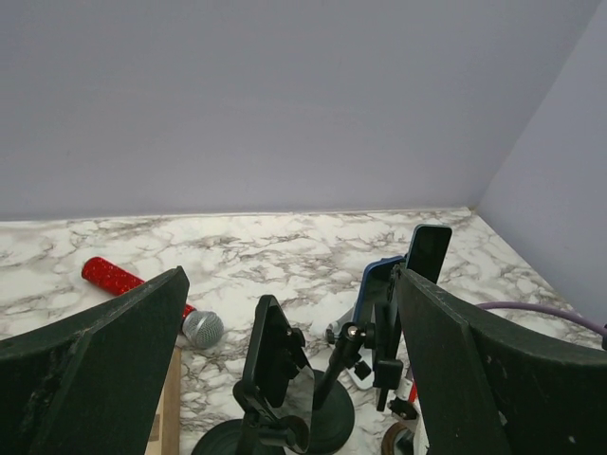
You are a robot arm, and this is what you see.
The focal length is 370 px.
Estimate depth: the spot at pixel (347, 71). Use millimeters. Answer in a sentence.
Looking through the camera, the spot at pixel (347, 71) is about 668 millimetres away.
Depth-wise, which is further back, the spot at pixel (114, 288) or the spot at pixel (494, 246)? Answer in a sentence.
Between the spot at pixel (494, 246) and the spot at pixel (114, 288), the one that lies farther from the camera is the spot at pixel (494, 246).
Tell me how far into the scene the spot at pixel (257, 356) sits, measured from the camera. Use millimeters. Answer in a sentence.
The camera sees the spot at pixel (257, 356) at a depth of 225 millimetres.
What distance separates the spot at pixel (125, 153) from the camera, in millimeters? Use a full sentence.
The distance between the camera and the spot at pixel (125, 153) comes out to 631 millimetres.
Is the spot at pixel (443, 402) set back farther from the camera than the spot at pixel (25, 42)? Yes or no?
no
